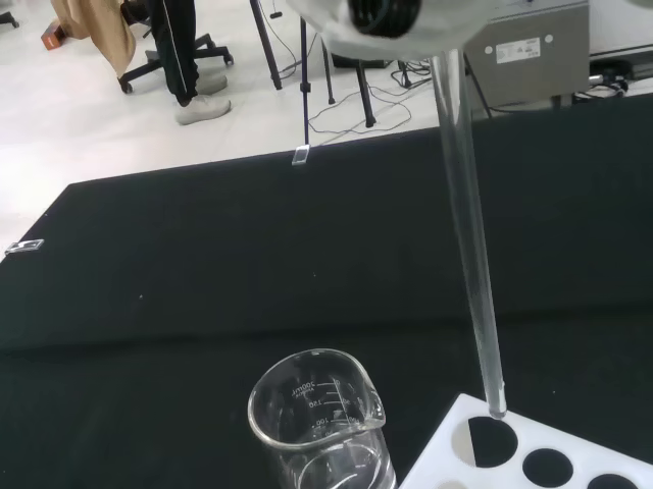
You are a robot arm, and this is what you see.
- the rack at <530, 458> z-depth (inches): 11.4
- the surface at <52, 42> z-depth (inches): 185.0
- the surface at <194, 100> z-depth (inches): 115.8
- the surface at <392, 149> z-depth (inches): 29.4
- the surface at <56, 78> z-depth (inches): 160.4
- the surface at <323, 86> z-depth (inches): 115.4
